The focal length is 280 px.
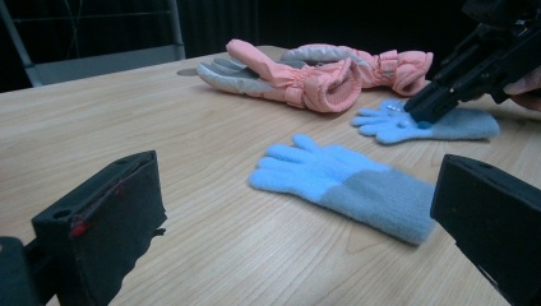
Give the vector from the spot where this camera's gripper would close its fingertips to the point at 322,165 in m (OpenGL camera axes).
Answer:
(0.031, -0.002, -0.103)

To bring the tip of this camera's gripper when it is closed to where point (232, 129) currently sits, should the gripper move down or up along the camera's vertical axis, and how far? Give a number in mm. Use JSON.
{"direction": "up", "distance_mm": 32}

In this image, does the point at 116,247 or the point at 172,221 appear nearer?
the point at 116,247

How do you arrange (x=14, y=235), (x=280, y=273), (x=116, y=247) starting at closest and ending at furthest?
1. (x=116, y=247)
2. (x=280, y=273)
3. (x=14, y=235)

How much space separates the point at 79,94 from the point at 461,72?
0.46 metres

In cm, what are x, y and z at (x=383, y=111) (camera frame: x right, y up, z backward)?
(12.9, 4.8, -31.5)

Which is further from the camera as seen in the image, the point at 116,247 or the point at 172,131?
the point at 172,131

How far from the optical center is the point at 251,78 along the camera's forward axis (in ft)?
1.14

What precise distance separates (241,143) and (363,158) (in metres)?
0.11

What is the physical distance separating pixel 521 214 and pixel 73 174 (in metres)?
0.27

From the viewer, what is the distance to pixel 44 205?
19.0 centimetres

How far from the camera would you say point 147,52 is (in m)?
1.62

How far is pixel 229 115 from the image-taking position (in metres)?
0.32

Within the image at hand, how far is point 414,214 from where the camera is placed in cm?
16.4

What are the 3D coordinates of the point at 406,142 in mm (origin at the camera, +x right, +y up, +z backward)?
(132, 11, -269)

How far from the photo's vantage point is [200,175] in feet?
0.73

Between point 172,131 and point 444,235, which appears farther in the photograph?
point 172,131

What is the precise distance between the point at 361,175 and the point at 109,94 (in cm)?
35.0

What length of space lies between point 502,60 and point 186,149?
286 mm

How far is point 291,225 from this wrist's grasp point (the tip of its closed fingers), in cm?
7.5

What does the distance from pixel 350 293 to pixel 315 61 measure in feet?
1.02

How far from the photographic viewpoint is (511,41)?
0.24 metres

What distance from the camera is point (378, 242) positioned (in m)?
0.17

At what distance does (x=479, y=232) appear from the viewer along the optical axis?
7.1 centimetres

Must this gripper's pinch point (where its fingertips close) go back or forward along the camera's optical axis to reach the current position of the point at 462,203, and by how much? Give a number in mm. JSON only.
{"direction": "back", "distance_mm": 38}

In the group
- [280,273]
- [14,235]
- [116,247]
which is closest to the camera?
[116,247]

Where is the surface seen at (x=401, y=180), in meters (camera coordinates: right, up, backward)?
(0.092, -0.019, -0.195)
